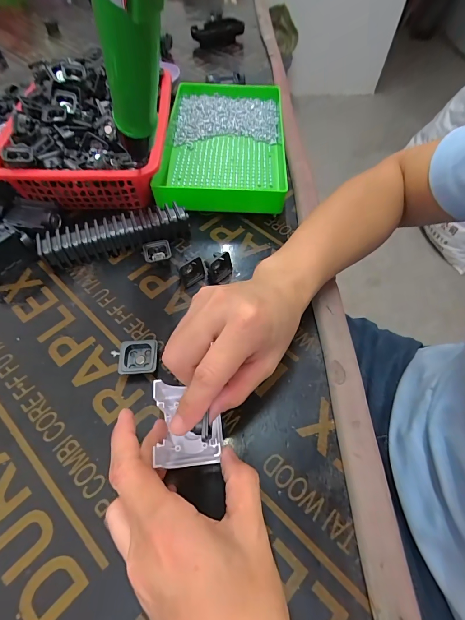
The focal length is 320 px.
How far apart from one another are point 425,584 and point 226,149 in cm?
54.0

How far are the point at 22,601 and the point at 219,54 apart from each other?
2.714 ft

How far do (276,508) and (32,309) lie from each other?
272mm

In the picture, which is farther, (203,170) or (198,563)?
(203,170)

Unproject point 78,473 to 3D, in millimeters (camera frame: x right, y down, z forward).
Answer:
(-110, 117, 230)

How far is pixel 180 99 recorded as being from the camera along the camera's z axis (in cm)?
47.7

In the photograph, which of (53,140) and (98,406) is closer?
(98,406)

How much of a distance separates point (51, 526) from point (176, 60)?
77.4 centimetres

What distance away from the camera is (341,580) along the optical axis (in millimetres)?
201

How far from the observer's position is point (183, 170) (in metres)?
0.405

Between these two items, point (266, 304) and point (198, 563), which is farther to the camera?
point (266, 304)

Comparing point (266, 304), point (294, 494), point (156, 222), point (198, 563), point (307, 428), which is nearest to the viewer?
point (198, 563)

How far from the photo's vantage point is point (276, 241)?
35.8cm

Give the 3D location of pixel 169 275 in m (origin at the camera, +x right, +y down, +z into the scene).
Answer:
(-0.064, -0.035, 0.329)

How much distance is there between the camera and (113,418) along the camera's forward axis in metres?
0.251

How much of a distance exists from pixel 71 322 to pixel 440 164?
0.358 m

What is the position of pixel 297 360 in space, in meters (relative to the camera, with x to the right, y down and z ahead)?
(0.057, 0.044, 0.280)

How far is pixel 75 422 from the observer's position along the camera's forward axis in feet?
0.817

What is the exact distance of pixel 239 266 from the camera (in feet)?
1.105

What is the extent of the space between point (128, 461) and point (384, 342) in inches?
17.56

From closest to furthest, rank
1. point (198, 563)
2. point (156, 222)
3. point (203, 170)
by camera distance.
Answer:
point (198, 563) → point (156, 222) → point (203, 170)

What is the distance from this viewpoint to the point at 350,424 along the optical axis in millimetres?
245

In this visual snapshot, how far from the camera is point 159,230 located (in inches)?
13.22
